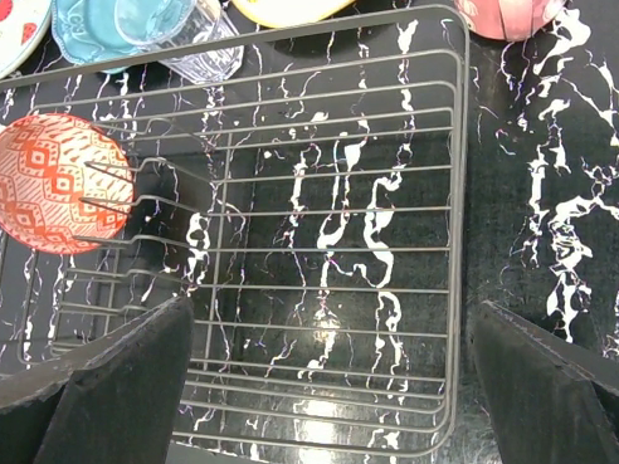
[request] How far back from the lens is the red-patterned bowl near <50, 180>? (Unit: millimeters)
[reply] About 410 mm from the camera.
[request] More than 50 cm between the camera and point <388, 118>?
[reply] no
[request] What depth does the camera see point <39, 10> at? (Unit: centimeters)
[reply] It's 60 cm away.
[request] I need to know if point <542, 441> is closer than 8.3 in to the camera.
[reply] yes
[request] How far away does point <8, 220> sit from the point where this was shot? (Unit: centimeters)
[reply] I'd say 39 cm.
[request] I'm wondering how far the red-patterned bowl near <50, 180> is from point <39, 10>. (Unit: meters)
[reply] Approximately 0.31 m.
